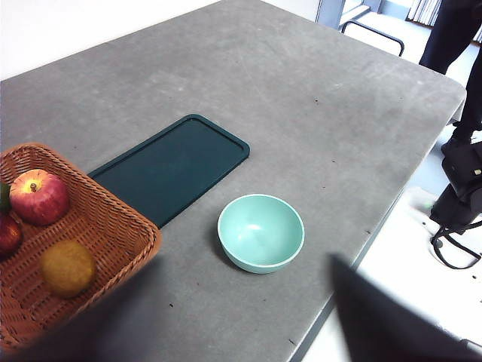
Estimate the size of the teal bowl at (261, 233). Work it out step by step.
Actual size ≈ 11.7 cm
Opposite edges: (240, 197), (281, 267)
Apparent size = √((281 - 240)² + (267 - 197)²) = 81 px
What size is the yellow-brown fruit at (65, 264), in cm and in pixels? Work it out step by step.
Actual size ≈ 6.6 cm
Opposite edges: (54, 244), (81, 291)
Apparent size = √((81 - 54)² + (291 - 244)²) = 54 px
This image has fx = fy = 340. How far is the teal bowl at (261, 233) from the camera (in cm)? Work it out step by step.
Depth = focal length · actual size / apparent size = 340 · 11.7 / 81 = 49.1 cm
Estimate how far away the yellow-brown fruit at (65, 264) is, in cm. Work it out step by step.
Depth = focal length · actual size / apparent size = 340 · 6.6 / 54 = 41.6 cm
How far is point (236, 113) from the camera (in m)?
0.735
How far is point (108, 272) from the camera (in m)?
0.457
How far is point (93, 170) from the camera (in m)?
0.588
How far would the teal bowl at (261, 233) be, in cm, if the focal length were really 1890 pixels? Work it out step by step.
Depth = focal length · actual size / apparent size = 1890 · 11.7 / 81 = 273.0 cm
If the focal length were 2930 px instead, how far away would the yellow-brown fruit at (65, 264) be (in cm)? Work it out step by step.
Depth = focal length · actual size / apparent size = 2930 · 6.6 / 54 = 358.1 cm
